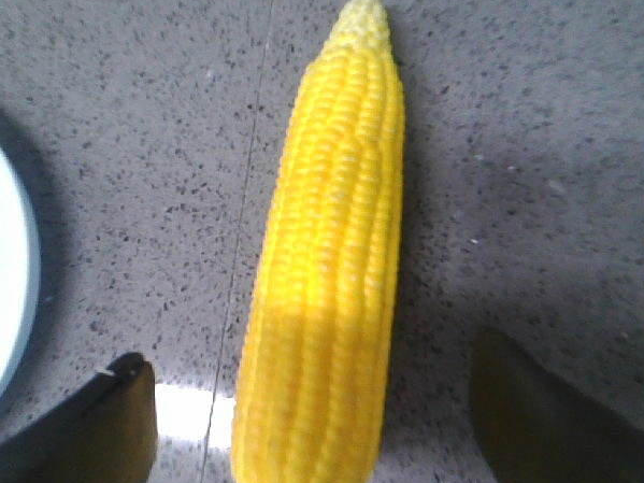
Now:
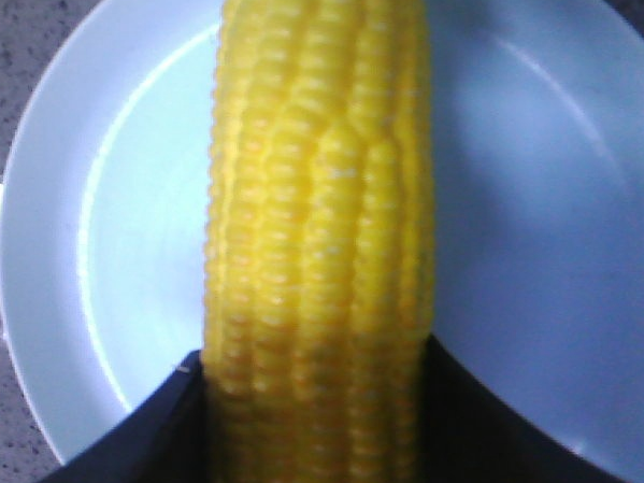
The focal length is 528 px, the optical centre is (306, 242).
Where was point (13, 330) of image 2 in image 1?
out of view
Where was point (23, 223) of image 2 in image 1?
out of view
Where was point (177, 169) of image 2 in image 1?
out of view
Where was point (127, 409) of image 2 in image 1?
out of view
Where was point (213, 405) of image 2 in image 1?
on the gripper
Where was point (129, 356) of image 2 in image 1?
out of view
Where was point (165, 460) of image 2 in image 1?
on the gripper
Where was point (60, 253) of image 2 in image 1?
out of view
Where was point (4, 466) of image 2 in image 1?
out of view
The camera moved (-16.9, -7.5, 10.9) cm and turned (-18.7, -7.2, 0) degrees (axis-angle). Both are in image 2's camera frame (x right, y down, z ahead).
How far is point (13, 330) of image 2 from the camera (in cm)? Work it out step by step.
Match in image 1: out of view, so can't triangulate
Depth by eye ≈ 15.7 cm
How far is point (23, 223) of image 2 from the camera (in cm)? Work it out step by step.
Match in image 1: out of view, so can't triangulate
Depth by eye ≈ 15.4 cm
